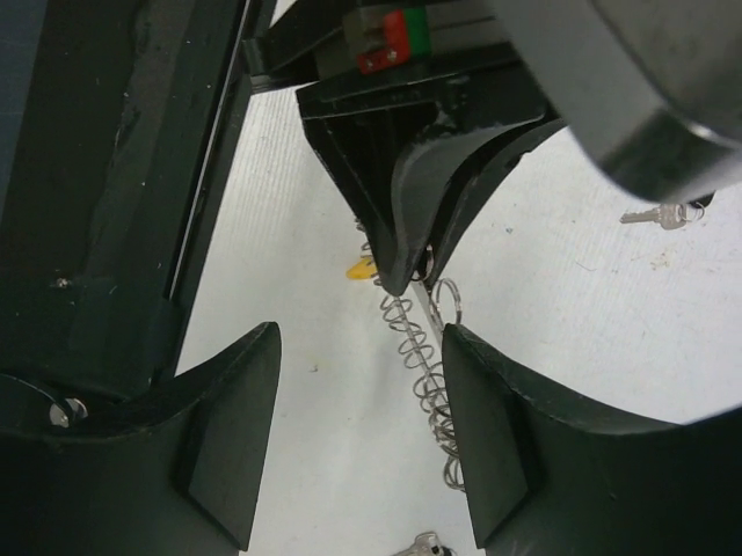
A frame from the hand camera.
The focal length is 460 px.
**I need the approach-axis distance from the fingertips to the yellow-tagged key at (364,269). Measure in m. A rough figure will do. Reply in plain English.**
Along where the gripper points, the separation between its tips and the yellow-tagged key at (364,269) is 0.15 meters.

